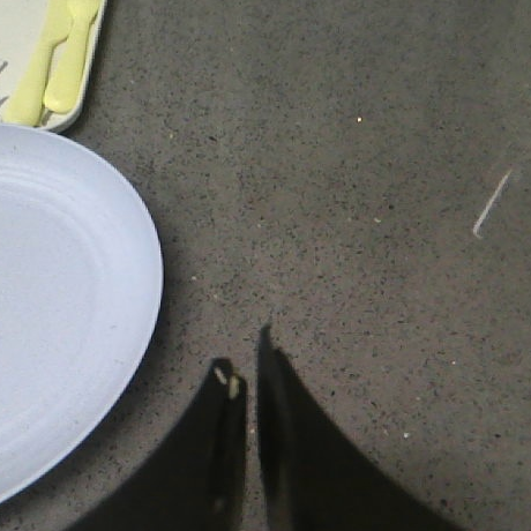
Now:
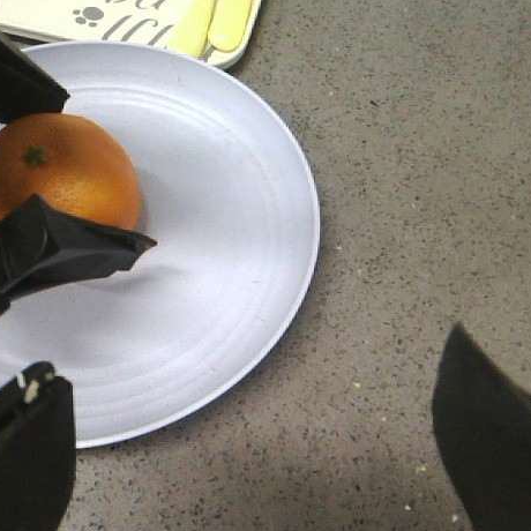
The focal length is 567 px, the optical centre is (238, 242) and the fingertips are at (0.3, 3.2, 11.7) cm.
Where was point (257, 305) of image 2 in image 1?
[116, 349]
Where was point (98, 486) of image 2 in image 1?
out of view
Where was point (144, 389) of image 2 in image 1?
[9, 458]
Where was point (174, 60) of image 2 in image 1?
[6, 131]
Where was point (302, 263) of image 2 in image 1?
[151, 301]
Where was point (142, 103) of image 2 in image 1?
out of view
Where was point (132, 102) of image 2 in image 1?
out of view
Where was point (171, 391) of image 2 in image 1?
[34, 455]
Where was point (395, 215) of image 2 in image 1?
[243, 237]
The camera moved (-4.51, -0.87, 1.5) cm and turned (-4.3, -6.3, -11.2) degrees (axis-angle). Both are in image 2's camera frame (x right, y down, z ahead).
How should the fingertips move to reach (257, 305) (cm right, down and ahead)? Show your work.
Same point in image 1: (116, 349)
Lens distortion: small
Corrected for the turn = (116, 349) rotated by (4.3, 6.3, 11.2) degrees = (167, 285)
Shift in x = 167 - 257 = -90 px
Pixels from centre = 167 - 238 = -71 px
Depth = (focal length * move right - pixels from centre * move ahead) / shift = (567 * (-4.51) - (-71) * 1.5) / (-90) = (-2557.17 - (-106.5)) / (-90) = -2450.67 / (-90) = 27.2 cm
Right of the camera = (x - centre x) * depth / focal length = (257 - 238) * 27.2 / 567 = 0.9 cm
Down from the camera = (y - centre y) * depth / focal length = (305 - 242) * 27.2 / 567 = 3.0 cm
Offset = (right, down, depth) - fingertips = (0.9, 3.0, 27.2) - (0.3, 3.2, 11.7) = (0.6, -0.2, 15.5) cm
Would the fingertips close on that exact spot? no
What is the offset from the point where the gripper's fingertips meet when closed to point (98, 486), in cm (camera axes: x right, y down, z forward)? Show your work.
Same point in image 1: out of view, so can't triangulate
Depth by eye ≈ 23.9 cm
Right of the camera = (x - centre x) * depth / focal length = (98 - 238) * 23.9 / 567 = -5.9 cm
Down from the camera = (y - centre y) * depth / focal length = (486 - 242) * 23.9 / 567 = 10.3 cm
Offset = (right, down, depth) - fingertips = (-5.9, 10.3, 23.9) - (0.3, 3.2, 11.7) = (-6.2, 7.1, 12.2) cm
Would the fingertips close on that exact spot? no
